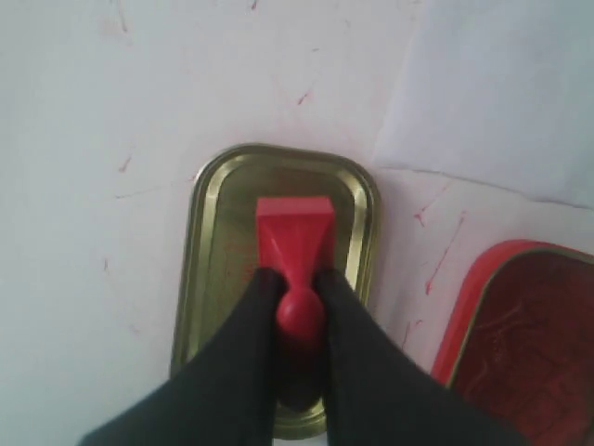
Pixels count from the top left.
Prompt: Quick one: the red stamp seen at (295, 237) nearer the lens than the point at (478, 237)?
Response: Yes.

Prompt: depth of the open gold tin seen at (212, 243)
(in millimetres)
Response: It's 209 mm away.

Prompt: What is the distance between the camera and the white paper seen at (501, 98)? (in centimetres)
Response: I'd estimate 20.4 cm.

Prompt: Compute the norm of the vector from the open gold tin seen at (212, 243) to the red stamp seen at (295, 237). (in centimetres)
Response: About 10.2 cm.

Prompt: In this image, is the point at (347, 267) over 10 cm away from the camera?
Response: Yes.

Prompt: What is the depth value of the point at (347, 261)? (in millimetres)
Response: Estimated at 211 mm.

